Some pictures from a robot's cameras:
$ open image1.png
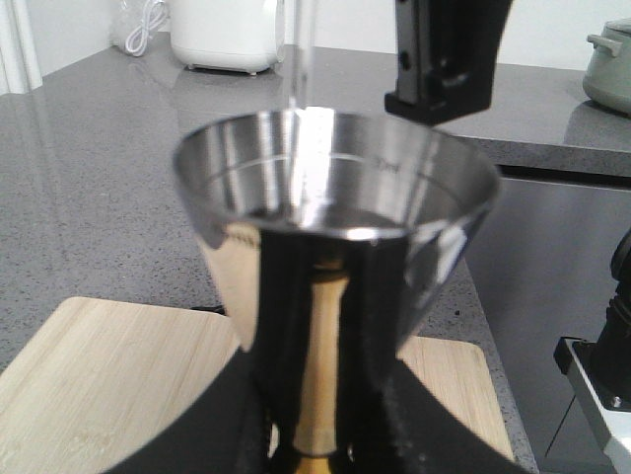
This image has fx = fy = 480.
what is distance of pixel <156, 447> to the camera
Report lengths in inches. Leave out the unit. 2.5
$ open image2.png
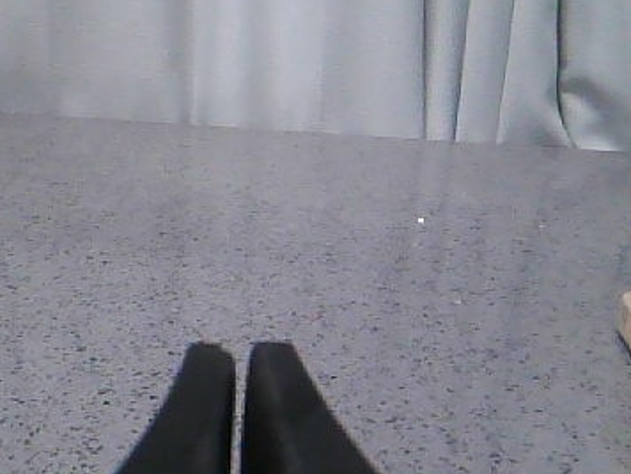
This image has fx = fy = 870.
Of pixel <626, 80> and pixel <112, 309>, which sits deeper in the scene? pixel <626, 80>
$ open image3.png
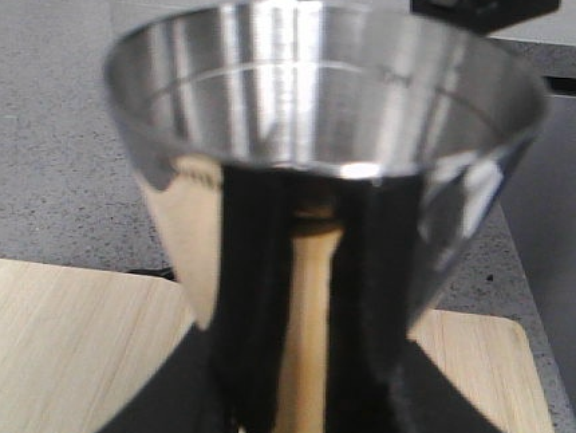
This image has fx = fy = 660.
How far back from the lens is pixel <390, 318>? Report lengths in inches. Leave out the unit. 2.7
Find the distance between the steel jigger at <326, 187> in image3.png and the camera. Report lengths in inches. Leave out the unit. 2.2
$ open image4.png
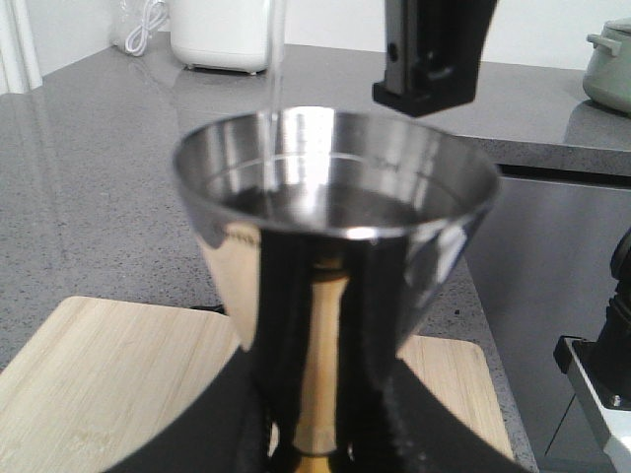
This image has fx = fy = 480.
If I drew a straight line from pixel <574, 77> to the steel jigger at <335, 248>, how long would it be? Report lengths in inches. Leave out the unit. 52.6
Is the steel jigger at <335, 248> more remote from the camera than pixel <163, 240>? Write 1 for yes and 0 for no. 0
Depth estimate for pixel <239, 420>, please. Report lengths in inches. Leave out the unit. 2.8
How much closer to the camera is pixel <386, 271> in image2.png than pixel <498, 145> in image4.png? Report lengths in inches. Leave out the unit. 10.8
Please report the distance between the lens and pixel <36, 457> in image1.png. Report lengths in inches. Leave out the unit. 9.2
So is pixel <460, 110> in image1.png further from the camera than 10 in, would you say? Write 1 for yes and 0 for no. 0
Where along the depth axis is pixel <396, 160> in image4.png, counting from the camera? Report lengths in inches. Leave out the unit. 4.0
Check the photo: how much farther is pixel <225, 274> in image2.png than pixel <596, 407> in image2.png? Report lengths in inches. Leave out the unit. 3.7
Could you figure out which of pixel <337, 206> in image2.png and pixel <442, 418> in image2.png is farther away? pixel <337, 206> in image2.png
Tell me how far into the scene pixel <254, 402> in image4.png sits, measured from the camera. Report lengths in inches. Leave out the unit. 3.0
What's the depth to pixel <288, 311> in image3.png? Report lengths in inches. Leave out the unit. 2.6
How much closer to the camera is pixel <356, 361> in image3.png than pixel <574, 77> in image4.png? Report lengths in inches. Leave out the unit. 43.8
